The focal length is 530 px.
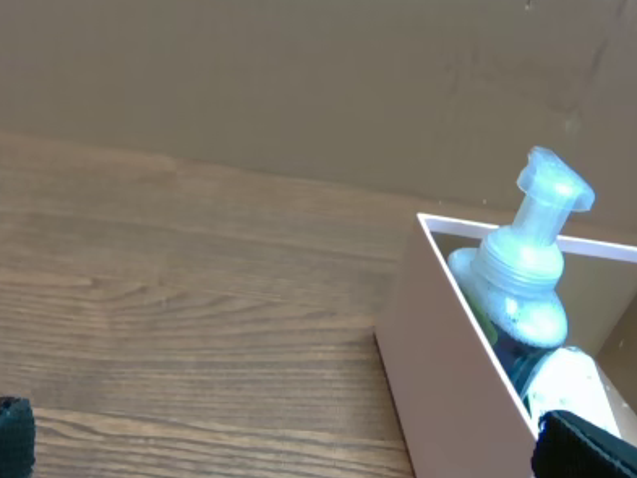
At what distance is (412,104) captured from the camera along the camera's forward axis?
23.02 inches

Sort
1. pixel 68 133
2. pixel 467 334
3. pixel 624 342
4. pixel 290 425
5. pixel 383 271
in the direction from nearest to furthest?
pixel 467 334, pixel 290 425, pixel 624 342, pixel 383 271, pixel 68 133

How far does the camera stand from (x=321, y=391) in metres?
0.337

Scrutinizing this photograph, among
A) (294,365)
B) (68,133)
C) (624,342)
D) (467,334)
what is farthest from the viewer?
(68,133)

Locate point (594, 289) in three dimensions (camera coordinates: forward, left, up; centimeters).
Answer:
(39.5, -19.9, -3.7)

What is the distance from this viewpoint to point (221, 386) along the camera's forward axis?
1.047 ft

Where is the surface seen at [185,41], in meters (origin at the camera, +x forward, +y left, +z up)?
(0.525, 0.135, 0.200)

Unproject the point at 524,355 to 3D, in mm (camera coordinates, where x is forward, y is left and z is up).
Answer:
(280, -106, -61)

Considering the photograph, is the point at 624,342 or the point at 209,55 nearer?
the point at 624,342

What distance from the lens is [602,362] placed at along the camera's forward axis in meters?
0.420

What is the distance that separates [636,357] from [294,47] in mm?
405

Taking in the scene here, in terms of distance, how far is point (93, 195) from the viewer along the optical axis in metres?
0.480

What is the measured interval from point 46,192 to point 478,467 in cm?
42.0

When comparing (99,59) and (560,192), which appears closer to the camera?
(560,192)

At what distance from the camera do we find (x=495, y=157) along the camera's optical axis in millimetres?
629

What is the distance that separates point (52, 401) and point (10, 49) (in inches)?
15.80

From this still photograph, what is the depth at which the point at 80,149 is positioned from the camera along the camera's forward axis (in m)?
0.555

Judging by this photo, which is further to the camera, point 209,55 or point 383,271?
point 209,55

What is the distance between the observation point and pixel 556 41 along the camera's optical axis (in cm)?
56.3

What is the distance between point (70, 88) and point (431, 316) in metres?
0.450

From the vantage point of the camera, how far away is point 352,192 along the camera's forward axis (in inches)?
24.38

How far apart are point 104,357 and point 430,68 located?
433mm

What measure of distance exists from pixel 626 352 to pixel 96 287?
1.280 ft
